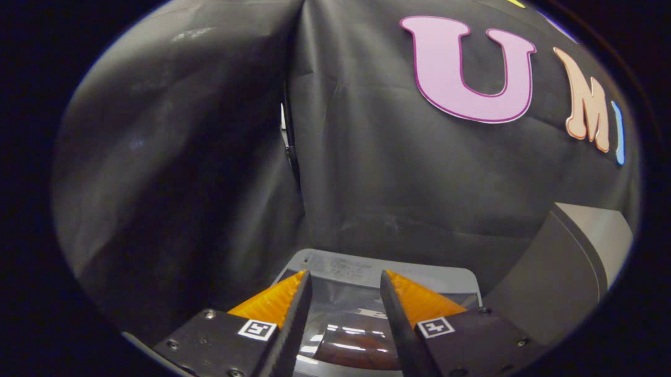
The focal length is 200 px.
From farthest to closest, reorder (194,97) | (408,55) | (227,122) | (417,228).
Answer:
(417,228) → (408,55) → (227,122) → (194,97)

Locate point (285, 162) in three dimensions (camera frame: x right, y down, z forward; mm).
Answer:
(-104, -63, 411)

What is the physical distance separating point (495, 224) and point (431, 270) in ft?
0.805

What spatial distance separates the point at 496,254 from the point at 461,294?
0.278 meters

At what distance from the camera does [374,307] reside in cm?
26.1

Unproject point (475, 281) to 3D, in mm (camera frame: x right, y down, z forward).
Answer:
(234, 181, 245)

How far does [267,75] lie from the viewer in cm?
28.7

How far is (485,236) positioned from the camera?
392 millimetres

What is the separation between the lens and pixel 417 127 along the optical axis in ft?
1.237

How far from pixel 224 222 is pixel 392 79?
448 millimetres

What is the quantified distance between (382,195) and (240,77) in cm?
40.2

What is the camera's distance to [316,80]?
1.126 ft

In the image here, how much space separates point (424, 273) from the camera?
0.943 ft

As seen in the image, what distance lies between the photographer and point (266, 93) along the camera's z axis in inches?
12.13

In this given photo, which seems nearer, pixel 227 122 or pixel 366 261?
pixel 227 122

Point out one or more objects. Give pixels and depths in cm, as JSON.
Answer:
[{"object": "small grey top-loading washing machine", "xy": [438, 279], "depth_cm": 26.9}]

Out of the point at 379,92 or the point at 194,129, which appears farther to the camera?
the point at 379,92

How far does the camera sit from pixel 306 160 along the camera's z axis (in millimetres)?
418
